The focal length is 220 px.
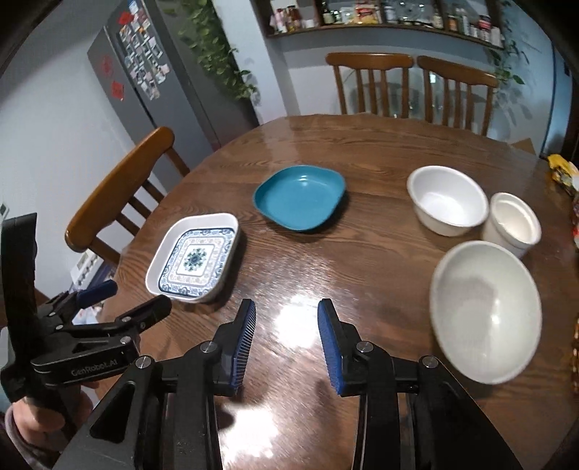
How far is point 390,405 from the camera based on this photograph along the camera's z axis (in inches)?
2.00

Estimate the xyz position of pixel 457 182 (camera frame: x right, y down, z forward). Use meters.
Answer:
(0.249, -0.096, 0.246)

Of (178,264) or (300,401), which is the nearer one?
(300,401)

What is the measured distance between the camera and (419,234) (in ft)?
0.854

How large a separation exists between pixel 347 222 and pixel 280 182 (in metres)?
0.141

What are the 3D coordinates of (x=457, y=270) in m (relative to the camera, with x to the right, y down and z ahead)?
(0.175, 0.024, 0.179)

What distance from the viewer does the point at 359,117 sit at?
1.638 feet

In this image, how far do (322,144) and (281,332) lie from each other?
39.3 cm

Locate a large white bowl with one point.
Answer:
[486, 310]

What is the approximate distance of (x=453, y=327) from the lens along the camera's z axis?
0.577 ft

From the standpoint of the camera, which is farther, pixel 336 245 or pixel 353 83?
pixel 353 83

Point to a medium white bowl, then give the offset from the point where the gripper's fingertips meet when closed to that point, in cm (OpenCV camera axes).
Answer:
(447,200), offset (24.0, -10.7, 13.8)

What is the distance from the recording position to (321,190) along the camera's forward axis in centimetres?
34.5

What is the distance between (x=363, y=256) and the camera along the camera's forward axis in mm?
265

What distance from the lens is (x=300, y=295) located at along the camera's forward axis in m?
0.256

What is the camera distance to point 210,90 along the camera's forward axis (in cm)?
98.1

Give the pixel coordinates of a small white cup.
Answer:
[512, 221]

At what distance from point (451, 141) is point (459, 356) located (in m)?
0.455

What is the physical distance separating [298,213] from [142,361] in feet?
0.961

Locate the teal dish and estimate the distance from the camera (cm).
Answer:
(299,197), 35.1 cm

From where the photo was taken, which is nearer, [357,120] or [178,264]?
[178,264]
